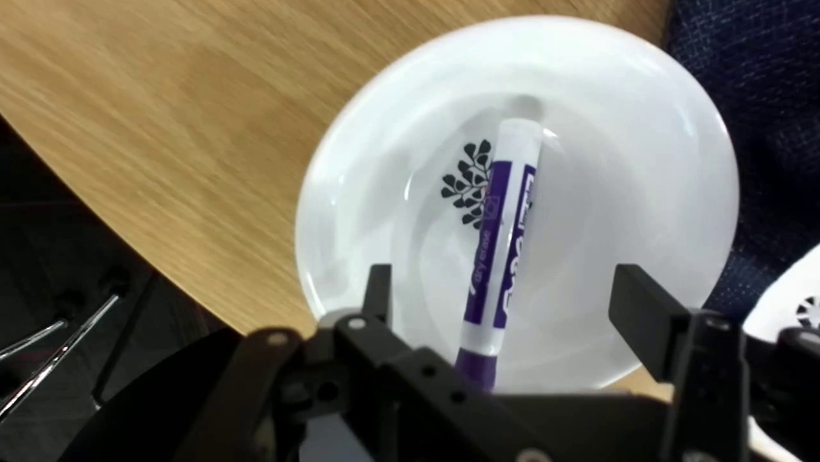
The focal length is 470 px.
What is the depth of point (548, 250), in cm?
20.7
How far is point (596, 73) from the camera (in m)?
0.149
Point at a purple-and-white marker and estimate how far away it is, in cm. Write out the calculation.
Location: (499, 253)
Endpoints: (477, 249), (519, 256)
Span in pixels = √((519 − 477)² + (256 − 249)²) = 43 px
Physical span ≈ 1.5 cm
Depth = focal length × physical span / span in pixels = 470 × 1.5 / 43 = 16.4 cm
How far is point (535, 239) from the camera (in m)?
0.207
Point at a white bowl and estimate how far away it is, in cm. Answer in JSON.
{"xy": [679, 167], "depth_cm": 16.6}
